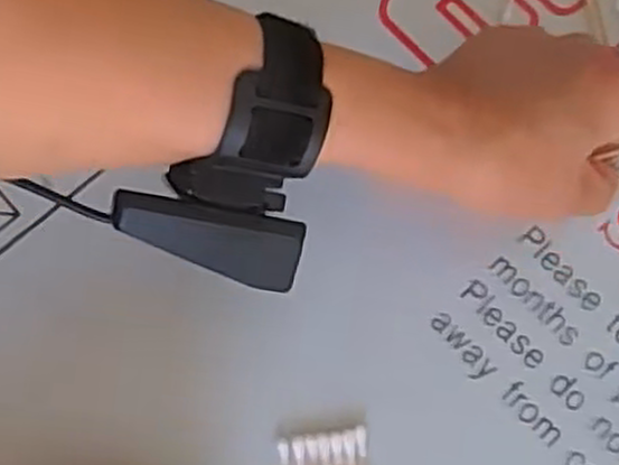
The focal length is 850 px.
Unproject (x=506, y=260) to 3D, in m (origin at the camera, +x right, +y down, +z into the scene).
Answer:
(0.086, 0.013, 0.378)

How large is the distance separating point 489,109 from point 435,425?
0.134 m

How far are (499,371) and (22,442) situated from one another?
7.88 inches

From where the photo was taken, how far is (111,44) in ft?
0.845

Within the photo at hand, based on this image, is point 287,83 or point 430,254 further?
point 430,254

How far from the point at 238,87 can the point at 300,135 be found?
2.6 centimetres

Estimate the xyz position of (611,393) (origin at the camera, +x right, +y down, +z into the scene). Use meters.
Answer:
(0.128, 0.069, 0.365)

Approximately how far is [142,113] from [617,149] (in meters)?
0.216

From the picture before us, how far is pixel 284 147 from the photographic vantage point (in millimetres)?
288

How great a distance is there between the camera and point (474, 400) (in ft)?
1.186

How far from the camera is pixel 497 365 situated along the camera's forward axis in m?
0.366

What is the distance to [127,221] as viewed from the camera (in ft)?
0.983

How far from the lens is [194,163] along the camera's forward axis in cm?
30.0

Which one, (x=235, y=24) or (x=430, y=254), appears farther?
(x=430, y=254)

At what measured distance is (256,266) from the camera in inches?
12.55

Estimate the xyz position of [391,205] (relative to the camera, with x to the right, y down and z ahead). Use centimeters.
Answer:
(3.5, -1.1, 37.4)

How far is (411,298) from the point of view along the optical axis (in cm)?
37.1

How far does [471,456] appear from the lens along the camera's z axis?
0.355 m

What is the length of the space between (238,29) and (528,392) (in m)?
0.195

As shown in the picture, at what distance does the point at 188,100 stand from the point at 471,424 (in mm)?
185
